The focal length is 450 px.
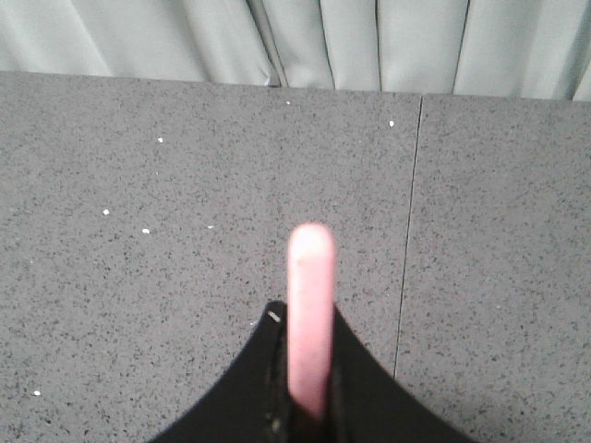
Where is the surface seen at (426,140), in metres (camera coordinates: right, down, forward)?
(0.123, -0.064, 0.419)

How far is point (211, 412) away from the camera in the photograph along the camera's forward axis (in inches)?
2.69

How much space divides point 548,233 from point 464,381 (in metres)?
0.139

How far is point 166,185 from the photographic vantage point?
1.344 feet

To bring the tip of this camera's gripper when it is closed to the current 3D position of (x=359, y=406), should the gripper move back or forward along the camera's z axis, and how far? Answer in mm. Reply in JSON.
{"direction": "back", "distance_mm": 48}

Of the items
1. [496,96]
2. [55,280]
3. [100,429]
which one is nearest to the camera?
[100,429]

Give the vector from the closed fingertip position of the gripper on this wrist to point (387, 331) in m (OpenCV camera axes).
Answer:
(0.059, 0.047, 0.180)

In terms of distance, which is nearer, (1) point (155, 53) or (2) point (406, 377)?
(2) point (406, 377)

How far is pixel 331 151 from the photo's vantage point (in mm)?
421

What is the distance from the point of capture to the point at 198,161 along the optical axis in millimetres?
428

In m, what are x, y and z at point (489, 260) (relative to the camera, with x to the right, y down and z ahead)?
(0.141, 0.036, 0.327)

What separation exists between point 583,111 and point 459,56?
12.5cm

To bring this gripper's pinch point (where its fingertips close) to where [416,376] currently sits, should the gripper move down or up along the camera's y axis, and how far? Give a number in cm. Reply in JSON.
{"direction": "down", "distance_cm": 6.8}

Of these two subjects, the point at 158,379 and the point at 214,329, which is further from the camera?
the point at 214,329

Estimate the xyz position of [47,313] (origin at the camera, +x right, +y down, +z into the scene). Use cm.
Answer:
(-17.6, 7.4, 32.9)

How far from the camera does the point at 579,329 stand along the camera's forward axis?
28.7cm

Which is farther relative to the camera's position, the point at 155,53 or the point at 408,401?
the point at 155,53

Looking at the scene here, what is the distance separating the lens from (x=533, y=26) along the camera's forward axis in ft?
1.327

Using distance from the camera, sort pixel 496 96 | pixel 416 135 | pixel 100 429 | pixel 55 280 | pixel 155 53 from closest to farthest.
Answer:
pixel 100 429, pixel 55 280, pixel 416 135, pixel 496 96, pixel 155 53

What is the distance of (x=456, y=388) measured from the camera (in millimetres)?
270

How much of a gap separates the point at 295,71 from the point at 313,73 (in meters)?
0.020

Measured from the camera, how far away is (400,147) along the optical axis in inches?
16.38

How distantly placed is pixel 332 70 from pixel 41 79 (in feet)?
1.163

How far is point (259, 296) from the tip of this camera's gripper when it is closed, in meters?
0.210

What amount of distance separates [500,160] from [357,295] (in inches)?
7.29

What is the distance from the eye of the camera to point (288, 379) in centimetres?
8.6

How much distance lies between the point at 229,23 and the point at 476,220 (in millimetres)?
300
